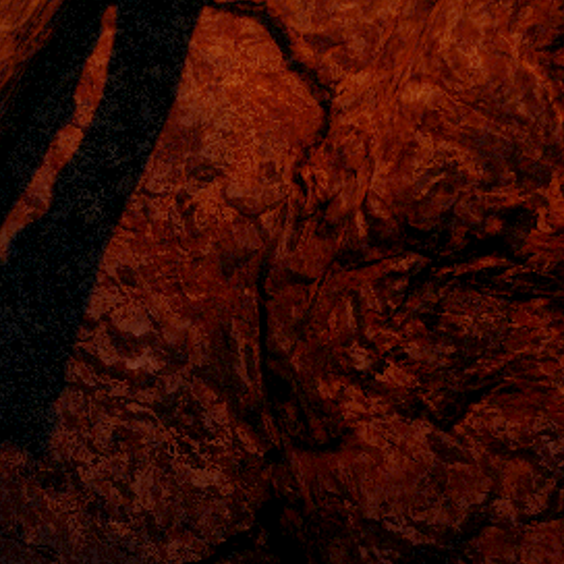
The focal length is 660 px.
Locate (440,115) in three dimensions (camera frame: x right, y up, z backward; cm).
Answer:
(42, 43, -182)

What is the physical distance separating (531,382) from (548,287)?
0.24m

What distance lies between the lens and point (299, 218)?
7.46 feet

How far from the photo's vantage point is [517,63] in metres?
1.81

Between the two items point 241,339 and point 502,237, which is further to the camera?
point 241,339

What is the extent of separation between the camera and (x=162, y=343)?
251 centimetres

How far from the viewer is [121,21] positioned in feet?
9.99

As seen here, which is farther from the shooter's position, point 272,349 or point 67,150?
point 67,150

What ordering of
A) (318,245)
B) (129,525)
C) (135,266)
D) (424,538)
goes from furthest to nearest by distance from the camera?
1. (135,266)
2. (129,525)
3. (318,245)
4. (424,538)

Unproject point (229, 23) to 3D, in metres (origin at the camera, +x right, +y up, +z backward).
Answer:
(-0.21, 1.00, -2.77)

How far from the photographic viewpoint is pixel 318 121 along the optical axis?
7.75 feet

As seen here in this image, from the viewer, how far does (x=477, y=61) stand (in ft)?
6.01

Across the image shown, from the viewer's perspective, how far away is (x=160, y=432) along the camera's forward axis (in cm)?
240

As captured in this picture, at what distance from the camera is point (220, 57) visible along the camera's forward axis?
9.02ft

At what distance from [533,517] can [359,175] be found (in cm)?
109

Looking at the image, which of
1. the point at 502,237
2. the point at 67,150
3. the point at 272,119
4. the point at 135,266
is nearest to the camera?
the point at 502,237

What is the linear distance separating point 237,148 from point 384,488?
1.39m

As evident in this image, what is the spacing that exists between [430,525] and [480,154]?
3.18ft

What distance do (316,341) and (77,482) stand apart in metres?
1.17

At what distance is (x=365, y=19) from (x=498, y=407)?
1.43 metres

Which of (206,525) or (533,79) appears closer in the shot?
(533,79)

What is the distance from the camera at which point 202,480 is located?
7.42 ft

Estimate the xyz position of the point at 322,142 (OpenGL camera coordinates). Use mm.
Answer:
(137, 461, -2324)
